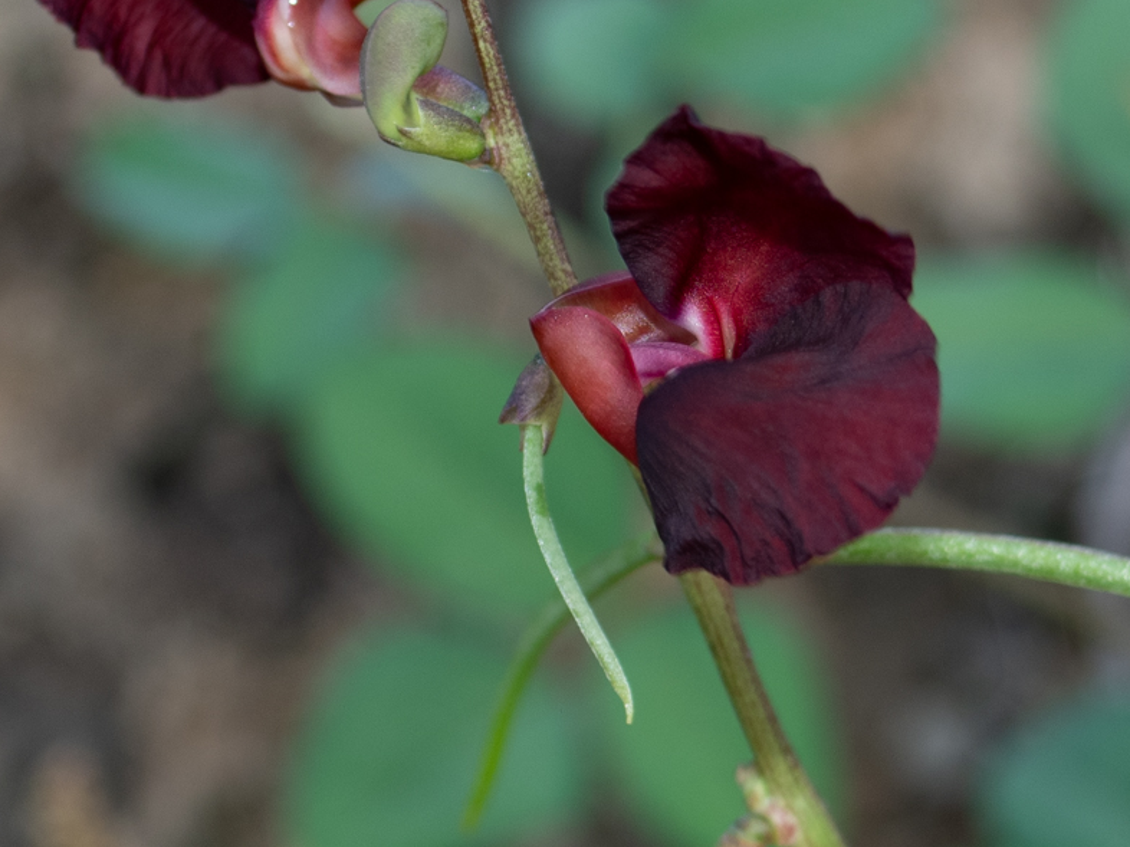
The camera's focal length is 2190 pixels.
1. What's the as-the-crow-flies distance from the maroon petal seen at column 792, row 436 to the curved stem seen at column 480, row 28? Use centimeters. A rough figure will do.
I'd say 3 cm.
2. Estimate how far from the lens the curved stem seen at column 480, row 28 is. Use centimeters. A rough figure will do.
Close to 12 cm.
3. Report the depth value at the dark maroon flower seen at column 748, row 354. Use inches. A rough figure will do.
Somewhere near 5 in.
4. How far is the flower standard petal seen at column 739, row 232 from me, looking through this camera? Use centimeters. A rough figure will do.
That's 12 cm.
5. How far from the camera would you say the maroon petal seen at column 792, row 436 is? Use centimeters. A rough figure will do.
Estimated at 12 cm.
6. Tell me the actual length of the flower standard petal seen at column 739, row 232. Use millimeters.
17 mm, roughly.
